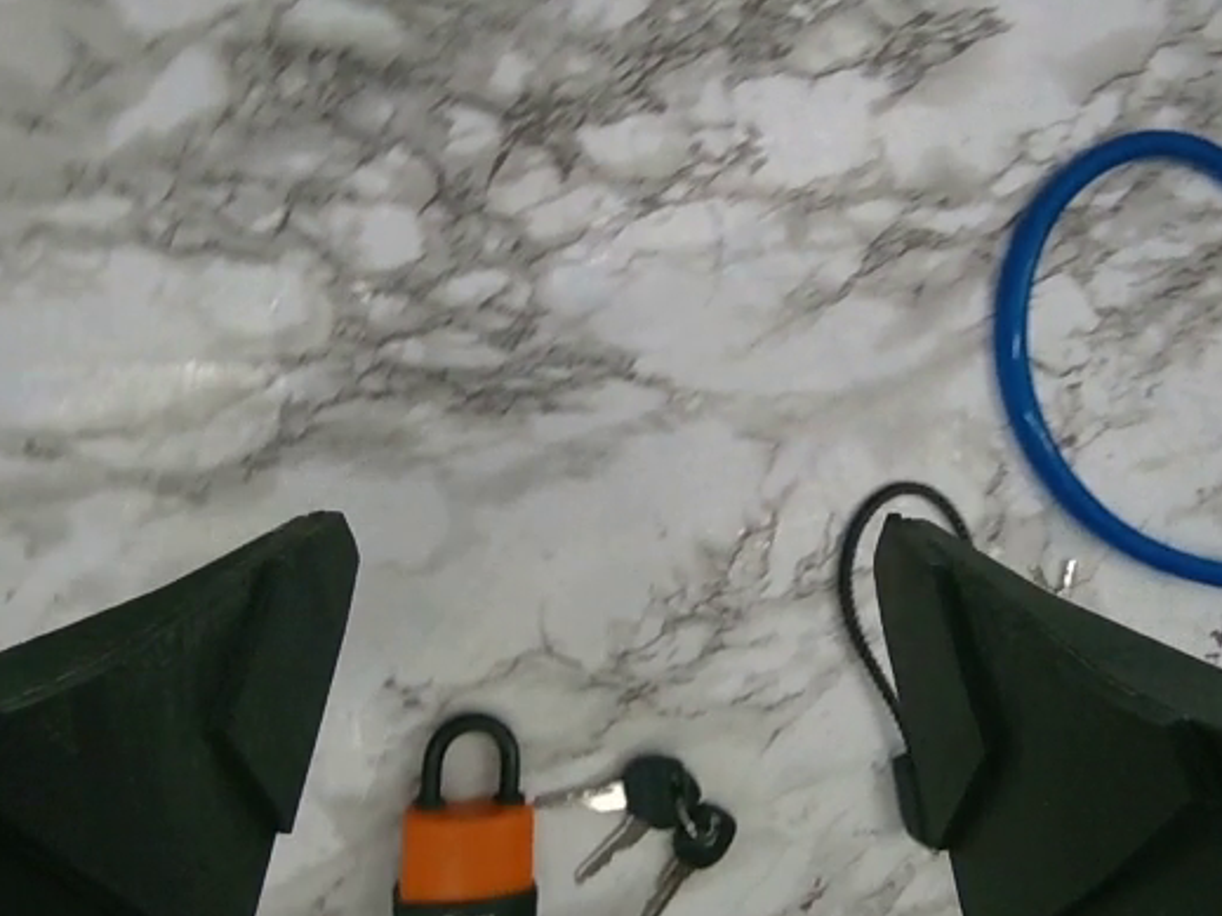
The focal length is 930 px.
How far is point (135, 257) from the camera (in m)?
0.275
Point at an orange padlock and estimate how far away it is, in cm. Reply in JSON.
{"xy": [467, 891], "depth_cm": 29.2}
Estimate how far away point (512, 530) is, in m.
0.314
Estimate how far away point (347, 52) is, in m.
0.291
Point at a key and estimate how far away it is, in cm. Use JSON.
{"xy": [707, 832], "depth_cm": 33.5}
